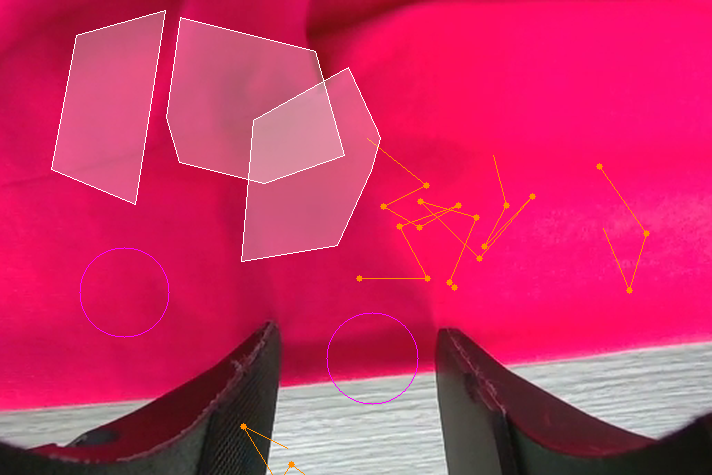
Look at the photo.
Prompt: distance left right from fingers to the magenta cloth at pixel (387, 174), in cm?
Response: Right: 0.7 cm

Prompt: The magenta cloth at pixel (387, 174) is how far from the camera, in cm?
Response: 13.6 cm

